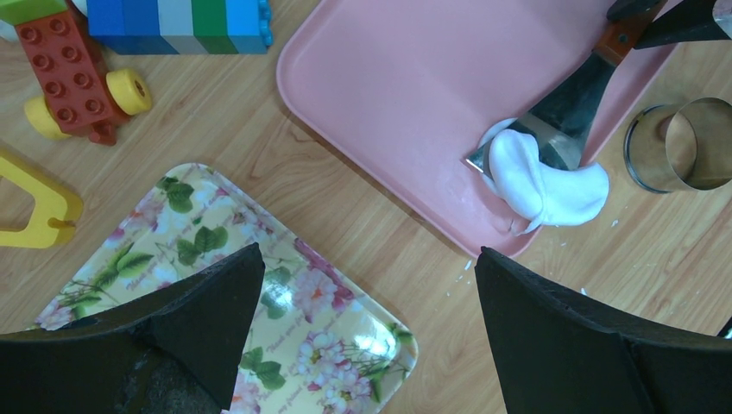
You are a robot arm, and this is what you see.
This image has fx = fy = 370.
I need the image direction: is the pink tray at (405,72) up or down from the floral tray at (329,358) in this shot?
Up
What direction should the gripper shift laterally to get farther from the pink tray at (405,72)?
Left
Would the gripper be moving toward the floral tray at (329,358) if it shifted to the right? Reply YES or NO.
NO
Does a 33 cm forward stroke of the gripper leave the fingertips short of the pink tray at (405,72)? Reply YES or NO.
NO
